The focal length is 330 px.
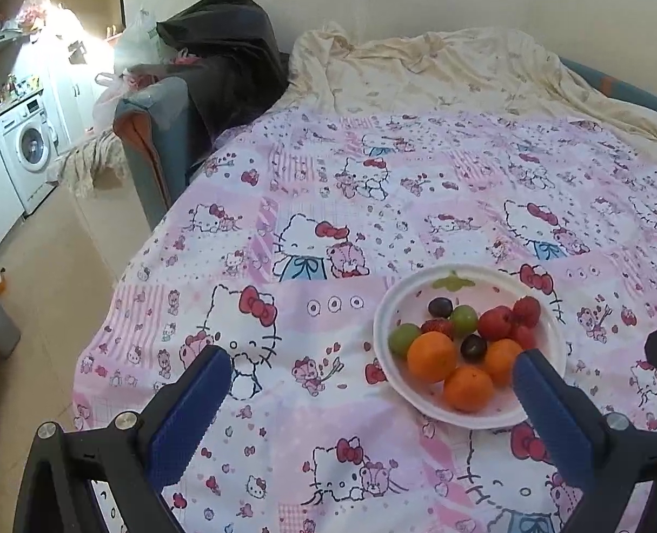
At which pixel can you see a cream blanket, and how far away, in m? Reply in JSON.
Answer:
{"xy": [450, 65], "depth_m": 1.139}

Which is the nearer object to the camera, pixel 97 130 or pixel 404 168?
pixel 404 168

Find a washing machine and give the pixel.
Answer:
(31, 146)

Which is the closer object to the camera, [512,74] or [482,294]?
[482,294]

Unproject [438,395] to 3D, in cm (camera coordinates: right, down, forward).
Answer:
(9.5, 11.6, 26.9)

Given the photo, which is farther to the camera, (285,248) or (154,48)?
(154,48)

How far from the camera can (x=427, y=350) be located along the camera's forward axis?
26.5cm

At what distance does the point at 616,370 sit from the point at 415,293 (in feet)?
0.808

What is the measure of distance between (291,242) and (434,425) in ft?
0.902

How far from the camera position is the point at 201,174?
17.98 inches

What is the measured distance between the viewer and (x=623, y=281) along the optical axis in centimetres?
31.3

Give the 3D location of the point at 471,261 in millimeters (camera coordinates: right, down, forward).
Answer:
(175, -6, 382)

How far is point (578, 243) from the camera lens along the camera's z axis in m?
0.376

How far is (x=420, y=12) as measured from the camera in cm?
118.9

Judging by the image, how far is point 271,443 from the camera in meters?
0.234

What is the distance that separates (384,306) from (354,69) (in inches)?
46.55

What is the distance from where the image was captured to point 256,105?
101.5cm

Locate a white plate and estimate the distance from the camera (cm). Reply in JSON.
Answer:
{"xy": [383, 332], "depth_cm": 30.9}

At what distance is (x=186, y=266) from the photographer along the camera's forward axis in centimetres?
36.5

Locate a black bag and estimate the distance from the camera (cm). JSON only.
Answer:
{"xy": [229, 43], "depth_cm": 90.1}

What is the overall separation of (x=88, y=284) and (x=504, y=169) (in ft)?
3.964
